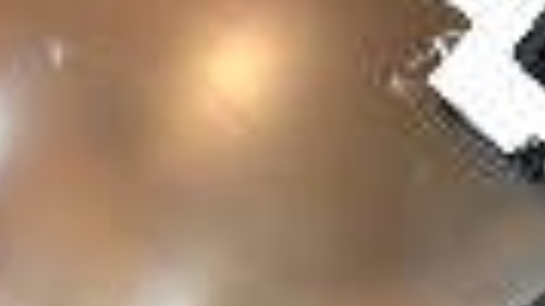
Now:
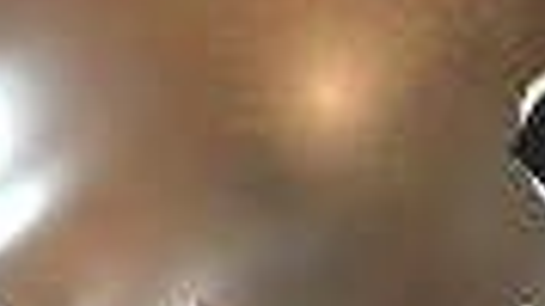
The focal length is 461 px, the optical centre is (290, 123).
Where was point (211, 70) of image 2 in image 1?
out of view
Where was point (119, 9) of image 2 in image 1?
[380, 291]
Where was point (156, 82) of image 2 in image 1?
out of view
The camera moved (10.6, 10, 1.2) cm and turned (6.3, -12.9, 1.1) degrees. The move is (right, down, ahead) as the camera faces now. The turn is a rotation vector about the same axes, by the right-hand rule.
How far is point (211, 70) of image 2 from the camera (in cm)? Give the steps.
Match in image 1: out of view, so can't triangulate
Depth ≈ 11.4 cm
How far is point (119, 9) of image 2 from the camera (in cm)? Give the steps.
Match in image 1: (380, 291)
Lens distortion: too large to triangulate
Depth ≈ 11.6 cm
